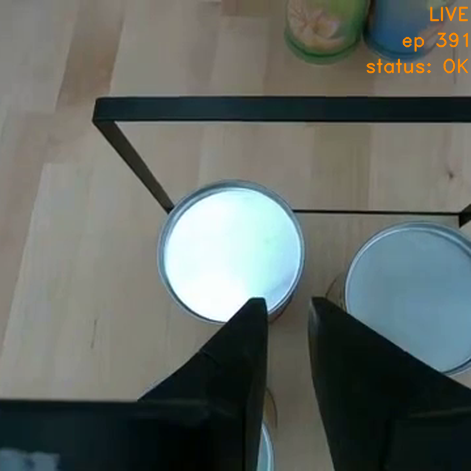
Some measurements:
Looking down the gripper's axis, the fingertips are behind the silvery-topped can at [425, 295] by 7.1 cm.
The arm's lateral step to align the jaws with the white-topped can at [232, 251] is 1.7 cm to the left.
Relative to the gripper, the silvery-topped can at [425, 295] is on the right.
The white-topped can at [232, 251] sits 19.5 cm from the camera.
